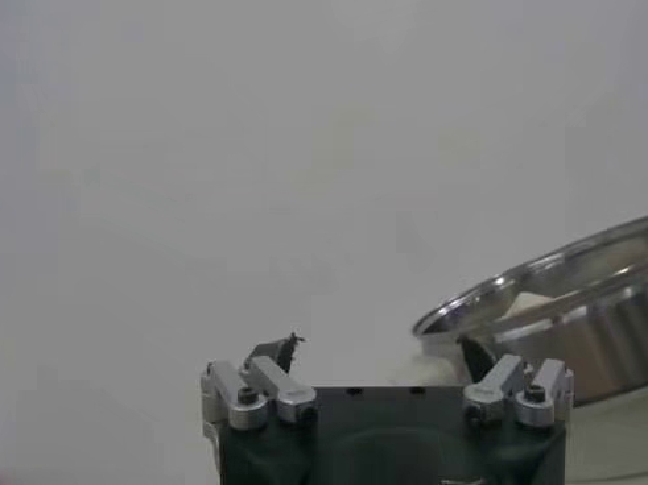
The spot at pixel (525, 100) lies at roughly 62.8 cm from the camera.
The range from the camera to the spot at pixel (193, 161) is 68.6 cm.
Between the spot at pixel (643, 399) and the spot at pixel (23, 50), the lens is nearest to the spot at pixel (643, 399).
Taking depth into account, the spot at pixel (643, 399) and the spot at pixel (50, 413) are 74.5 cm apart.
